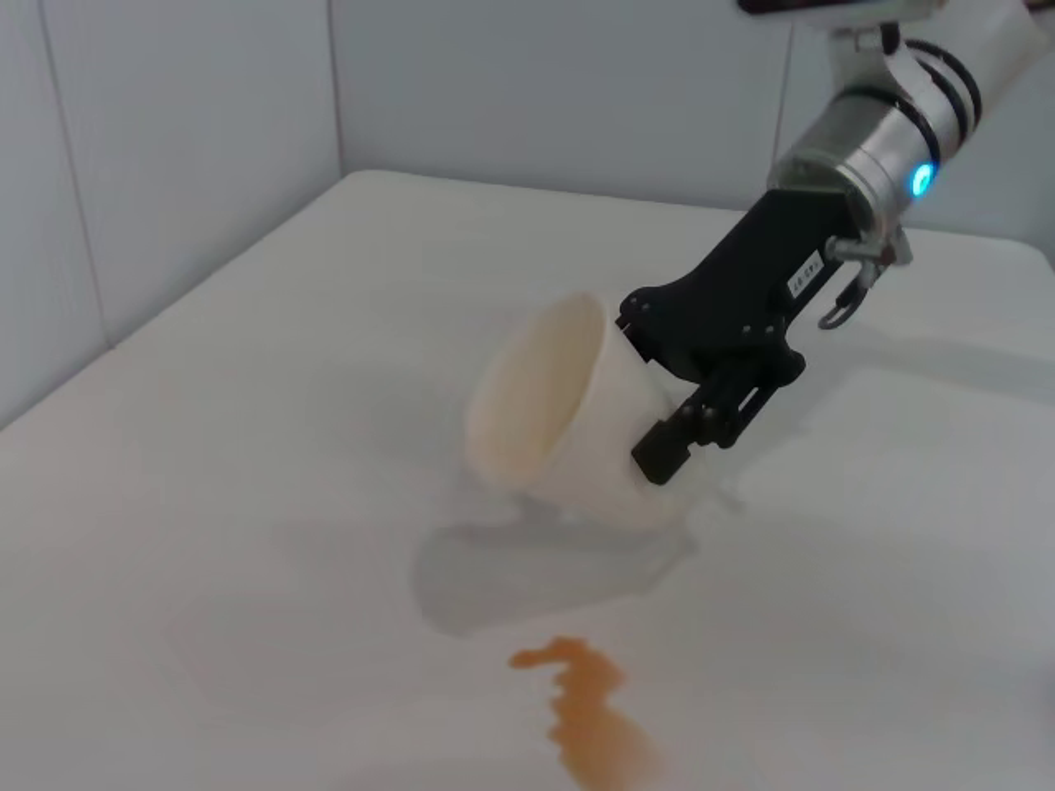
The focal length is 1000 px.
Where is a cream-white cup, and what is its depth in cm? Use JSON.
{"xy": [584, 424], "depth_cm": 37.3}
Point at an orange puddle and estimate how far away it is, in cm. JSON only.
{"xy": [610, 757], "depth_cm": 35.7}
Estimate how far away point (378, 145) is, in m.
0.925
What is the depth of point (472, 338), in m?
0.641
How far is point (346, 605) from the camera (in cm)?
41.9
